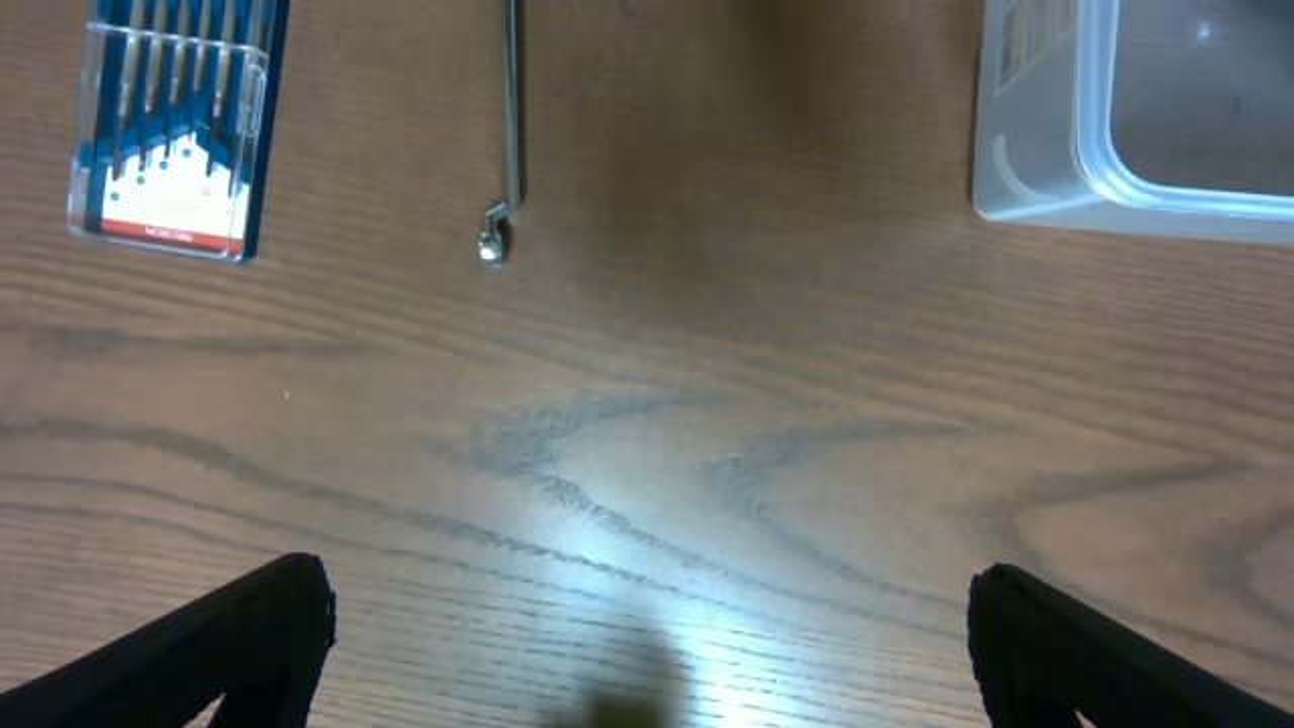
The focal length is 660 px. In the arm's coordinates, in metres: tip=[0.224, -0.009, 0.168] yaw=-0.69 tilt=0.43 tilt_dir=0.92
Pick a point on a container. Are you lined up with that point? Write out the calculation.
Container: pixel (1135, 118)
Going straight down, the gripper lands at: (658, 435)
Offset right in the picture ≈ 0.191 m
Offset up in the picture ≈ 0.130 m
Picture right, in the arm's axes = (cos(yaw), sin(yaw)) = (cos(-0.69), sin(-0.69)) = (0.771, -0.637)
Picture up, in the arm's axes = (-sin(yaw), cos(yaw)) = (0.637, 0.771)
Move = offset right × picture right + offset up × picture up = 0.191 × (0.771, -0.637) + 0.130 × (0.637, 0.771) = (0.230, -0.021) m
Target = tip + move = (0.224, -0.009) + (0.230, -0.021) = (0.454, -0.030) m
Length of the move = √(0.230² + (-0.021)²) = 0.231 m
Lined up (within 0.02 m)? 0.231 ≥ 0.02, so no
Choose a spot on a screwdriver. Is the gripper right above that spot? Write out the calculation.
Screwdriver: pixel (124, 118)
Going straight down, the gripper lands at: (658, 435)
Offset right in the picture ≈ -0.226 m
Offset up in the picture ≈ 0.131 m
Picture right, in the arm's axes = (cos(yaw), sin(yaw)) = (cos(-0.69), sin(-0.69)) = (0.771, -0.637)
Picture up, in the arm's axes = (-sin(yaw), cos(yaw)) = (0.637, 0.771)
Move = offset right × picture right + offset up × picture up = -0.226 × (0.771, -0.637) + 0.131 × (0.637, 0.771) = (-0.091, 0.245) m
Target = tip + move = (0.224, -0.009) + (-0.091, 0.245) = (0.133, 0.236) m
Length of the move = √((-0.091)² + 0.245²) = 0.261 m
Lined up (within 0.02 m)? 0.261 ≥ 0.02, so no
